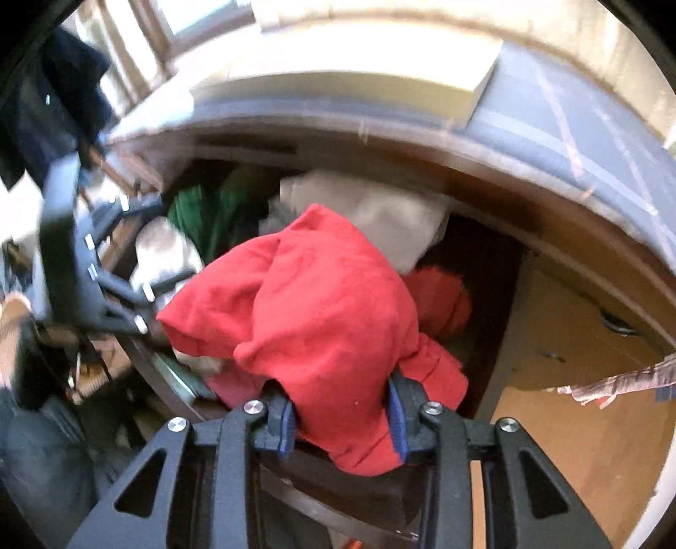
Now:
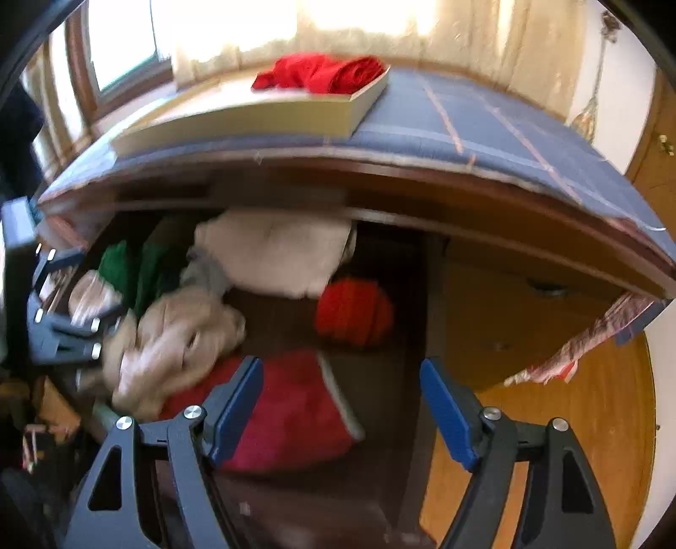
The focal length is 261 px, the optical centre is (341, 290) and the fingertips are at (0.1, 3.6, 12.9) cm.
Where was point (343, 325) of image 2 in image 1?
[421, 315]
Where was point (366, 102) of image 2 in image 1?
[482, 87]
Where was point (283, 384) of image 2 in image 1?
[360, 367]
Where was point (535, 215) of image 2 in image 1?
[629, 265]
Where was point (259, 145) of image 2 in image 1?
[363, 118]
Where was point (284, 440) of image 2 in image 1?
[351, 423]
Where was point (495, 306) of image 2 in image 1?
[563, 321]
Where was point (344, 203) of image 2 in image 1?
[445, 193]
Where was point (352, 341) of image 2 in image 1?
[426, 330]
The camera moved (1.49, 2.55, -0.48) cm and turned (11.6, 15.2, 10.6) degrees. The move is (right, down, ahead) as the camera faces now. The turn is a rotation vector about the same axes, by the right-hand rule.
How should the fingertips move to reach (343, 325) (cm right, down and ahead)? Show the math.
Same point in image 1: (421, 315)
Lens distortion: small
With the camera's turn undone = (421, 315) rotated by (-11.6, -15.2, -10.6) degrees = (359, 359)
Parallax in y = 359 - 325 = 34 px
Pixels from centre = 359 - 290 = 69 px
Depth = (focal length * move down - pixels from centre * move ahead) / parallax = (261 * 2.55 - 69 * (-0.48)) / 34 = (665.55 - (-33.12)) / 34 = 698.67 / 34 = 20.5 cm
Right of the camera = (x - centre x) * depth / focal length = (343 - 341) * 20.5 / 261 = 0.2 cm
Down from the camera = (y - centre y) * depth / focal length = (325 - 290) * 20.5 / 261 = 2.7 cm
From the fingertips = (right, down, depth) - fingertips = (0.2, 2.7, 20.5) - (0.1, 3.6, 12.9) = (0.1, -0.9, 7.6) cm
Between the fingers? no
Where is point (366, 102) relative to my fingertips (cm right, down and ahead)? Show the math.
Same point in image 1: (482, 87)
Lens distortion: too large to triangulate
Estimated depth: about 17.6 cm
Right of the camera: about 2.0 cm
Down from the camera: about -15.7 cm
From the fingertips = (right, down, depth) - fingertips = (2.0, -15.7, 17.6) - (0.1, 3.6, 12.9) = (1.9, -19.3, 4.7) cm
Between the fingers? no
